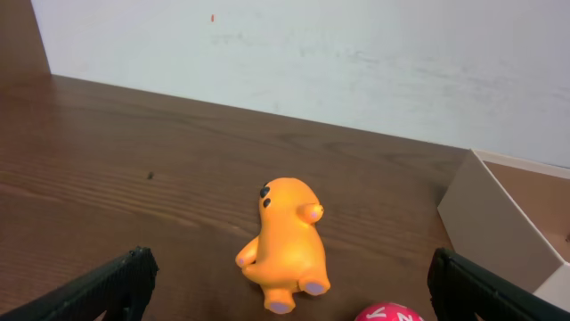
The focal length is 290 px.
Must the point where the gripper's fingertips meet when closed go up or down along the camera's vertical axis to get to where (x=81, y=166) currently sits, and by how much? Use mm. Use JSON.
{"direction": "up", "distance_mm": 27}

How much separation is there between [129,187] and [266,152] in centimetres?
20.8

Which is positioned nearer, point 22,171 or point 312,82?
point 22,171

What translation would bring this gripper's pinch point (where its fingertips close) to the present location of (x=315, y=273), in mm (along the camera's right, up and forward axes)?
(23, -55, 135)

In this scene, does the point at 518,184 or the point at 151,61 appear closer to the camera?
the point at 518,184

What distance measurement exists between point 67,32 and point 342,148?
1.948 ft

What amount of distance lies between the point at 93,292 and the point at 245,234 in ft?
0.849

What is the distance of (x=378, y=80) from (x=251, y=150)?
11.30 inches

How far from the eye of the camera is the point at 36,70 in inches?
23.29

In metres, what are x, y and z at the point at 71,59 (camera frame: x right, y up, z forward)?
(-0.455, 0.215, 0.603)

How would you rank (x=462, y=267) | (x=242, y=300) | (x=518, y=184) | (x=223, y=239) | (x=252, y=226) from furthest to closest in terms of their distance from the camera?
1. (x=518, y=184)
2. (x=252, y=226)
3. (x=223, y=239)
4. (x=242, y=300)
5. (x=462, y=267)

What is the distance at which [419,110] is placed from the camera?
584 mm

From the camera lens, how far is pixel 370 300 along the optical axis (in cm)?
27.5

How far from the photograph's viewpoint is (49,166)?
36.7 centimetres

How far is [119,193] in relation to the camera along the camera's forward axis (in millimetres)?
346

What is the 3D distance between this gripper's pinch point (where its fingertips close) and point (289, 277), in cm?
14.3

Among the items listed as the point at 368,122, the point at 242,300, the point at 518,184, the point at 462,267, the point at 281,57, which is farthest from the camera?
the point at 368,122

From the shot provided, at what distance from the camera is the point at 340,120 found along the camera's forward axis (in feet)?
2.006

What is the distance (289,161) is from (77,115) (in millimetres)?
370

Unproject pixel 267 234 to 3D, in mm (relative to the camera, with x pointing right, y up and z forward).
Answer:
(-18, -64, 256)

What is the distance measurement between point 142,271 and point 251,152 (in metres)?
0.386

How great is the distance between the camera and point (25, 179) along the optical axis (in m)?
0.341

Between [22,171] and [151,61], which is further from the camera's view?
[151,61]

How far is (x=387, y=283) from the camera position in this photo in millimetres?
294

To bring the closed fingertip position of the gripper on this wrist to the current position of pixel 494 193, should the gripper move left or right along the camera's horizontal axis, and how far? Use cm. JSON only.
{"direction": "right", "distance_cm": 21.8}

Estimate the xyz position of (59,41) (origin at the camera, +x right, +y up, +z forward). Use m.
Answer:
(-0.468, 0.245, 0.586)

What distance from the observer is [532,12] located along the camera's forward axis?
48.1cm
